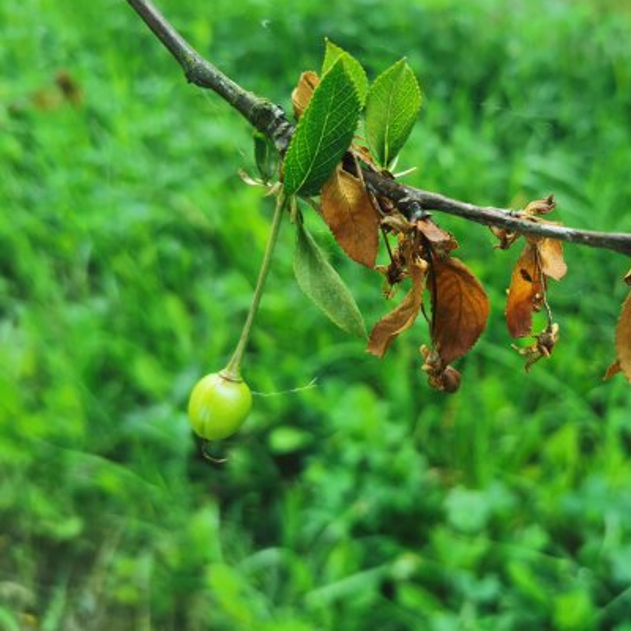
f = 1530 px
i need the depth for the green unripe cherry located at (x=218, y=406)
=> around 28.3 cm
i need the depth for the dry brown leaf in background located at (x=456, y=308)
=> around 26.2 cm
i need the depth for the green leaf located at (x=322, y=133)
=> around 24.1 cm
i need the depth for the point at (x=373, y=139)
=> around 26.2 cm
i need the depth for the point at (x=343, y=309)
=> around 24.9 cm
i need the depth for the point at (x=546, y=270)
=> around 26.6 cm
